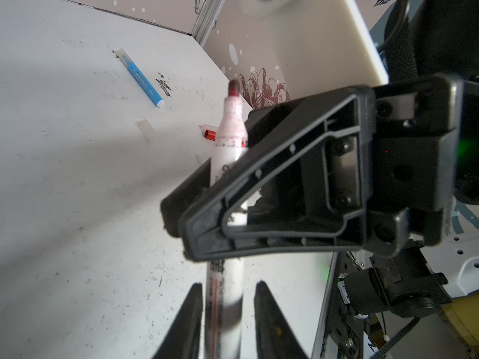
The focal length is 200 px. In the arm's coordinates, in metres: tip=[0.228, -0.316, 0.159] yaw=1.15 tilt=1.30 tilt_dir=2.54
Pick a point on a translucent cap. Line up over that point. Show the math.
Translucent cap: at (145, 129)
Going straight down, the gripper lands at: (226, 292)
Offset right in the picture ≈ -0.063 m
Offset up in the picture ≈ 0.250 m
Picture right, in the arm's axes = (cos(yaw), sin(yaw)) = (cos(1.15), sin(1.15)) = (0.408, 0.913)
Picture up, in the arm's axes = (-sin(yaw), cos(yaw)) = (-0.913, 0.408)
Move = offset right × picture right + offset up × picture up = -0.063 × (0.408, 0.913) + 0.250 × (-0.913, 0.408) = (-0.254, 0.044) m
Target = tip + move = (0.228, -0.316) + (-0.254, 0.044) = (-0.026, -0.272) m
Distance to move = √((-0.254)² + 0.044²) = 0.258 m
Lined up before the move (within 0.02 m)? 0.258 ≥ 0.02, so no
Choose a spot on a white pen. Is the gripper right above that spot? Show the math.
White pen: at (228, 124)
Going straight down, the gripper lands at: (226, 292)
Offset right in the picture ≈ -0.029 m
Offset up in the picture ≈ 0.044 m
Picture right, in the arm's axes = (cos(yaw), sin(yaw)) = (cos(1.15), sin(1.15)) = (0.408, 0.913)
Picture up, in the arm's axes = (-sin(yaw), cos(yaw)) = (-0.913, 0.408)
Move = offset right × picture right + offset up × picture up = -0.029 × (0.408, 0.913) + 0.044 × (-0.913, 0.408) = (-0.052, -0.009) m
Target = tip + move = (0.228, -0.316) + (-0.052, -0.009) = (0.176, -0.325) m
Distance to move = √((-0.052)² + (-0.009)²) = 0.053 m
Lined up (within 0.02 m)? 0.053 ≥ 0.02, so no
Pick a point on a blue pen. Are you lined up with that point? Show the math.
Blue pen: at (141, 78)
Going straight down, the gripper lands at: (226, 292)
Offset right in the picture ≈ -0.104 m
Offset up in the picture ≈ 0.354 m
Picture right, in the arm's axes = (cos(yaw), sin(yaw)) = (cos(1.15), sin(1.15)) = (0.408, 0.913)
Picture up, in the arm's axes = (-sin(yaw), cos(yaw)) = (-0.913, 0.408)
Move = offset right × picture right + offset up × picture up = -0.104 × (0.408, 0.913) + 0.354 × (-0.913, 0.408) = (-0.366, 0.049) m
Target = tip + move = (0.228, -0.316) + (-0.366, 0.049) = (-0.138, -0.267) m
Distance to move = √((-0.366)² + 0.049²) = 0.369 m
Lined up (within 0.02 m)? 0.369 ≥ 0.02, so no
